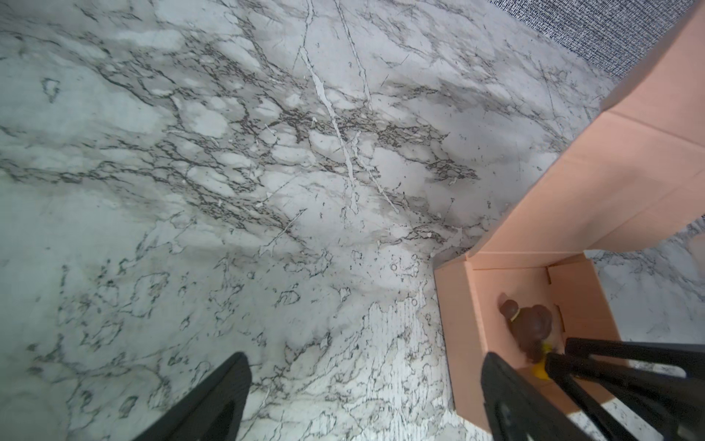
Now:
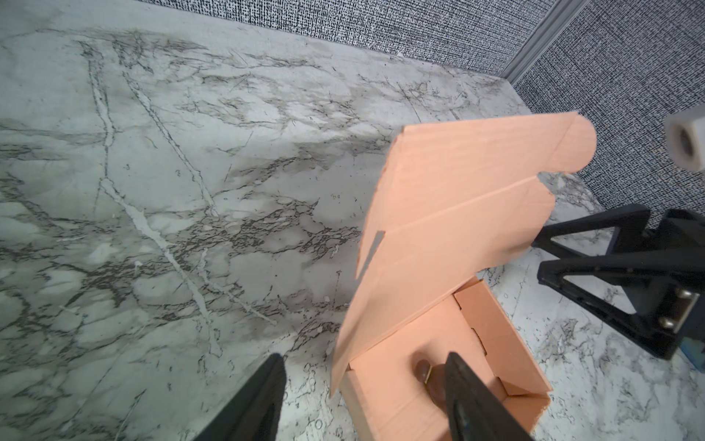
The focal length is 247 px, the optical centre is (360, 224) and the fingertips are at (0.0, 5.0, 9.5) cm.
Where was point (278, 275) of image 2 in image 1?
[407, 177]
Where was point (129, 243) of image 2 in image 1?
[311, 101]
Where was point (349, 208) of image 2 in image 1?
[472, 153]
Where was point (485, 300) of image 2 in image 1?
[587, 278]
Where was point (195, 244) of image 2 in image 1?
[353, 124]
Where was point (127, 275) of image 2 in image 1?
[306, 124]
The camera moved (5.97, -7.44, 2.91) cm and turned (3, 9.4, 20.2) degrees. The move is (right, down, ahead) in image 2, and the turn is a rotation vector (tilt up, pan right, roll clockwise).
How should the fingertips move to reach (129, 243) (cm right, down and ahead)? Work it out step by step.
In image 1: (311, 101)
Lens distortion: small
Without the rotation = (311, 101) rotated by (-3, -9.4, -20.2) degrees = (230, 142)
Disparity in x = 230 − 129 = 101 px
Pixels from centre = 230 − 360 = -130 px
Depth = (focal length × move right − pixels from centre × move ahead) ÷ disparity = (247 × 5.97 − (-130) × 2.91) ÷ 101 = (1474.59 − (-378.3)) ÷ 101 = 1852.89 ÷ 101 = 18.3 cm
Right of the camera = (x − centre x) × depth ÷ focal length = (129 − 360) × 18.3 ÷ 247 = -17.1 cm
Down from the camera = (y − centre y) × depth ÷ focal length = (243 − 224) × 18.3 ÷ 247 = 1.4 cm
From the fingertips = (right, down, depth) − fingertips = (-17.1, 1.4, 18.3) − (0.0, 5.0, 9.5) = (-17.1, -3.6, 8.8) cm
Between the fingers? no
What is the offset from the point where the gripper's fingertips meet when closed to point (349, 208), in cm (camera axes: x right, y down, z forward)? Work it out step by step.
In image 1: (472, 153)
Lens distortion: small
Without the rotation = (472, 153) rotated by (-3, -9.4, -20.2) degrees = (399, 145)
Disparity in y = 145 − 208 = -63 px
Pixels from centre = 145 − 224 = -79 px
Depth = (focal length × move down − pixels from centre × move ahead) ÷ disparity = (247 × (-7.44) − (-79) × 2.91) ÷ (-63) = (-1837.68 − (-229.89)) ÷ (-63) = -1607.79 ÷ (-63) = 25.5 cm
Right of the camera ≈ -1.1 cm
Down from the camera ≈ -1.5 cm
From the fingertips = (right, down, depth) − fingertips = (-1.1, -1.5, 25.5) − (0.0, 5.0, 9.5) = (-1.1, -6.5, 16.0) cm
Between the fingers? no
